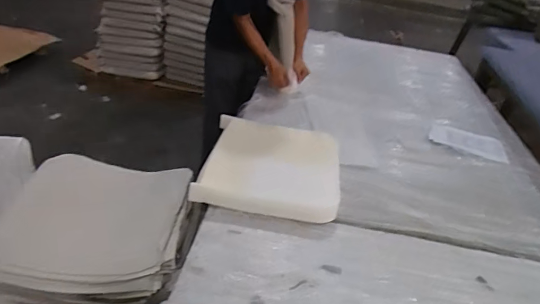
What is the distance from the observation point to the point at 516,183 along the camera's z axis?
4.849ft

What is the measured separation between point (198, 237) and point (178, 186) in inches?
17.19

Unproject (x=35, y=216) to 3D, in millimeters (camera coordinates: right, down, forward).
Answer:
(-786, 214, 1400)

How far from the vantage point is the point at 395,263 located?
107.6 cm

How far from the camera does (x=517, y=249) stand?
3.925 ft

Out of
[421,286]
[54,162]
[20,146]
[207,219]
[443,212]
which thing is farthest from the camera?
[20,146]

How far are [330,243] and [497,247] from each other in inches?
19.55

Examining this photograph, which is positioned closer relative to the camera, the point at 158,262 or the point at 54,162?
the point at 158,262

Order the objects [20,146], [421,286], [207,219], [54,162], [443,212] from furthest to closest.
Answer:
[20,146], [54,162], [443,212], [207,219], [421,286]

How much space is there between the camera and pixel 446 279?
1.058 meters

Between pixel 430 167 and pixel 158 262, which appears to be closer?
pixel 158 262

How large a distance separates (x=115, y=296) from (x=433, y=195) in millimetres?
996

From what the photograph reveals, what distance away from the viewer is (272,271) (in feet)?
3.308

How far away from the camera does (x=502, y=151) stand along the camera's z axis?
1666 millimetres

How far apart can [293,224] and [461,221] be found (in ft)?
1.745

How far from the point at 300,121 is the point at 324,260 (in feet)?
2.697

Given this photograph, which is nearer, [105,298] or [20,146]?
[105,298]

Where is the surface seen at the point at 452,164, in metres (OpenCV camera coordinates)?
(0.678, 0.046, 1.553)

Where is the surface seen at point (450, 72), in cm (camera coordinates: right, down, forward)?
(111.7, -49.4, 258.3)

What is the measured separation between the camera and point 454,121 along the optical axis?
1.873 meters

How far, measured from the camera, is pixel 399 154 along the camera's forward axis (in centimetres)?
159.3

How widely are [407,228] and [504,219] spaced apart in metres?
0.343

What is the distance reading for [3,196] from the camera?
1469mm
